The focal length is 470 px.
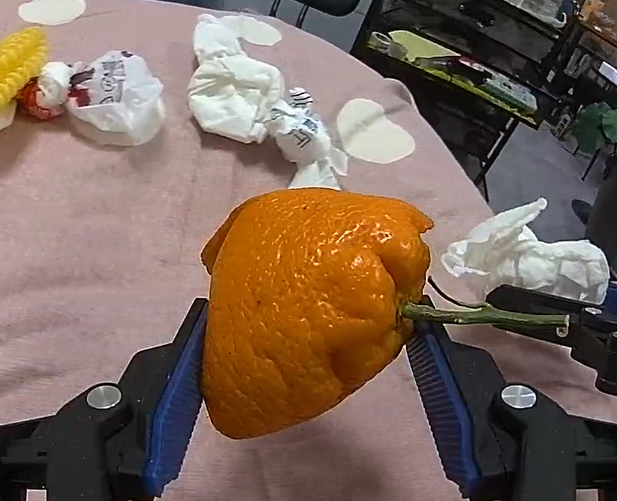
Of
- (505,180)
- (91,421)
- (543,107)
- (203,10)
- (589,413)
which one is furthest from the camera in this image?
(505,180)

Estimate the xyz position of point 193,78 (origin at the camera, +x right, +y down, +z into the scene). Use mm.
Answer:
(-83, -120, 311)

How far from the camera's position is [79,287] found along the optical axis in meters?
0.20

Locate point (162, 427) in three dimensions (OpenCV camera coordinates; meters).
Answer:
(-0.026, 0.032, 0.077)

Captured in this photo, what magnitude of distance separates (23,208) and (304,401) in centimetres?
19.2

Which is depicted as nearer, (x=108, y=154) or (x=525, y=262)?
(x=525, y=262)

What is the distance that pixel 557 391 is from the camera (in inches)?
8.22

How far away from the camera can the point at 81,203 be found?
0.24m

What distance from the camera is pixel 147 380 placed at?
88mm

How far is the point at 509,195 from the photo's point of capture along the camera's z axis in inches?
90.55

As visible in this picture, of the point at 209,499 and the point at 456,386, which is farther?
the point at 209,499

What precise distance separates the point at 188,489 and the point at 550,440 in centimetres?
12.0

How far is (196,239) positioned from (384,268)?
195mm

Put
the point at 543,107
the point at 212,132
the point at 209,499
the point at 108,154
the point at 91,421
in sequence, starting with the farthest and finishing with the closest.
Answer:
1. the point at 543,107
2. the point at 212,132
3. the point at 108,154
4. the point at 209,499
5. the point at 91,421

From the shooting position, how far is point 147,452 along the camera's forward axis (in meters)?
0.07

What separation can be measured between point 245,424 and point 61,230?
6.60 inches

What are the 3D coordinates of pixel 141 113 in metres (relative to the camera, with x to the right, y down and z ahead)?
(-0.102, -0.081, 0.265)

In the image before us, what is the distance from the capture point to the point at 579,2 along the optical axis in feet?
10.64

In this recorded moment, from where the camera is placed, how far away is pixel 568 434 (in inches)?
2.67

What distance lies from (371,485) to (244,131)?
0.23 metres

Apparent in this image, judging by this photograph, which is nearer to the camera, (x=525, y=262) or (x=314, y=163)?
(x=525, y=262)

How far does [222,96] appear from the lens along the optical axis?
310 mm
